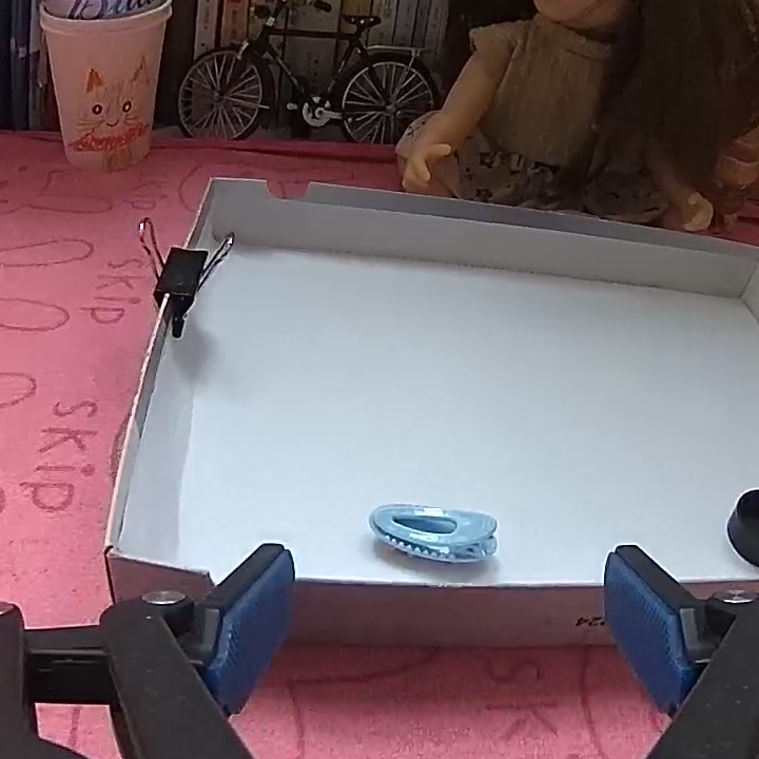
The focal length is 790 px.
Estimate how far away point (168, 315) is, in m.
0.277
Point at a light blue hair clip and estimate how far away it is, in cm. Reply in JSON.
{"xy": [427, 531], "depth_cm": 24.2}
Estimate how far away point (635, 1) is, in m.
0.375
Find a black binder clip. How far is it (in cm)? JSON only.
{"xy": [181, 274], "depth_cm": 28.4}
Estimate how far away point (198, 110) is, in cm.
47.4
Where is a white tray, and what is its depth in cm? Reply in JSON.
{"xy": [591, 384], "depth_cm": 34.1}
